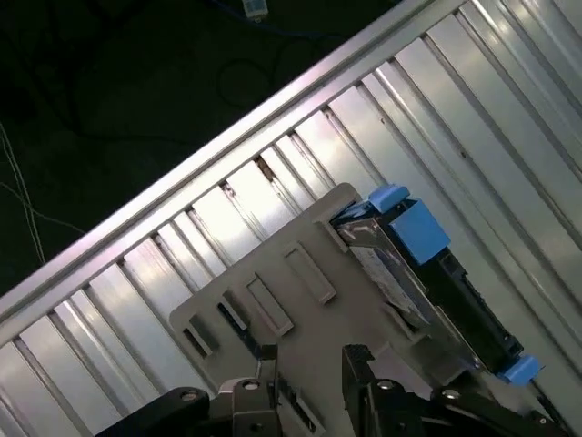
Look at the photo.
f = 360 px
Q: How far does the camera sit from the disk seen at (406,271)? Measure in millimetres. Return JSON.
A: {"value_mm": 191}
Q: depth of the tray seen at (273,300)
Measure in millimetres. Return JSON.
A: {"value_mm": 321}
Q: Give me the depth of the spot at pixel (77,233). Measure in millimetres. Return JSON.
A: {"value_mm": 1157}
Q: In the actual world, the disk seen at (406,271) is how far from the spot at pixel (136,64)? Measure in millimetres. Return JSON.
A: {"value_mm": 1251}
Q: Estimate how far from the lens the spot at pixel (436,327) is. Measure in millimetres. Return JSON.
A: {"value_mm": 213}
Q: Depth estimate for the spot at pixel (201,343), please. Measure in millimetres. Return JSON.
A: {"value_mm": 303}
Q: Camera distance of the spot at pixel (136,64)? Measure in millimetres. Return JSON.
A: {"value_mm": 1170}
